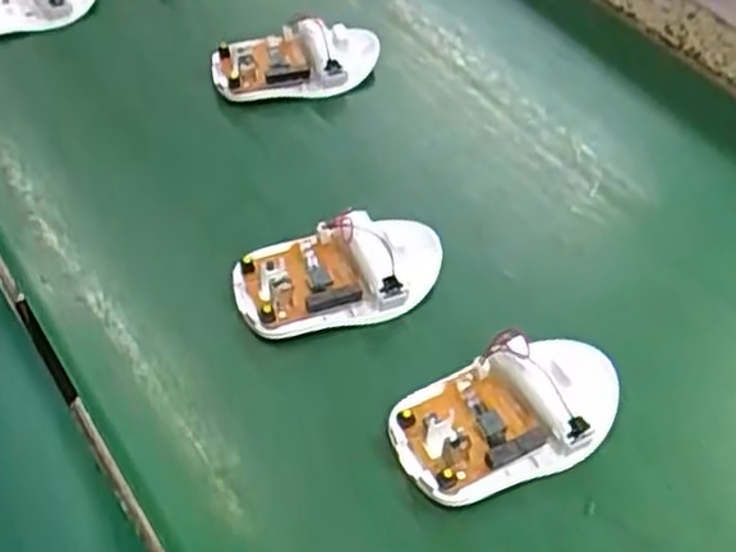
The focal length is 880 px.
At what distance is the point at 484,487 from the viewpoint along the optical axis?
13.73 inches

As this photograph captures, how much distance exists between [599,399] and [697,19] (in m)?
0.317

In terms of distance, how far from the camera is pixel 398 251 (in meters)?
0.405

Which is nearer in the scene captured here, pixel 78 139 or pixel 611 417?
pixel 611 417

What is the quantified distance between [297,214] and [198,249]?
66 mm

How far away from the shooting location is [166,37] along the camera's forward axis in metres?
0.583

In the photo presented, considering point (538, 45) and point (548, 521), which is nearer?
point (548, 521)

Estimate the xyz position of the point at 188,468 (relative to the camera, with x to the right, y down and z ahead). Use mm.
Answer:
(-73, 78, 356)

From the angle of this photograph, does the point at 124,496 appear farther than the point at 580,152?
No

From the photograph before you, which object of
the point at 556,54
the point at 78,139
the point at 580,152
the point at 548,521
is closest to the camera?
the point at 548,521

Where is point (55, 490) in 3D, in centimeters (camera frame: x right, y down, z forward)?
(-12.4, 8.5, 34.6)

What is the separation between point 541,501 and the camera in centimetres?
34.9

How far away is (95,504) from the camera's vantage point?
0.343m

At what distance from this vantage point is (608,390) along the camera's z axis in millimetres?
378

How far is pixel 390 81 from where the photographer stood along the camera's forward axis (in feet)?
1.749

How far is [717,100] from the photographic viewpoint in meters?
0.480

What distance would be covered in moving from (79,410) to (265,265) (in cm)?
10.4

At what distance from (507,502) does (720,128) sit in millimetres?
249

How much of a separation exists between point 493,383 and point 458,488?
0.050 meters

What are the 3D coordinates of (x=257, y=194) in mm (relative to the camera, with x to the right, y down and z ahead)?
(-68, -50, 538)

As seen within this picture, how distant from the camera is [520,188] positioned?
0.467m

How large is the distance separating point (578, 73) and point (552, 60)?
0.021 meters

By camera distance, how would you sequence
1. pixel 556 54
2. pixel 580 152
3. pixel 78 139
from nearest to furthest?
1. pixel 580 152
2. pixel 556 54
3. pixel 78 139
